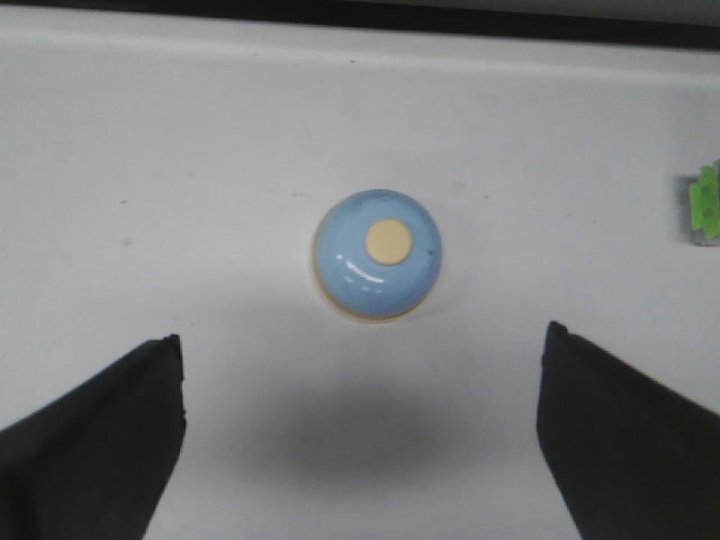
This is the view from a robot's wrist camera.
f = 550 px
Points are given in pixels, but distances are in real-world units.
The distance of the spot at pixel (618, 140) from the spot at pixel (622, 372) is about 0.253 metres.
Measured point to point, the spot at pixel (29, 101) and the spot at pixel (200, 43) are 0.089 metres apart.
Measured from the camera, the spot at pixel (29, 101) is 0.276 metres away.
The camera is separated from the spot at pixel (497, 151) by 0.299 metres.
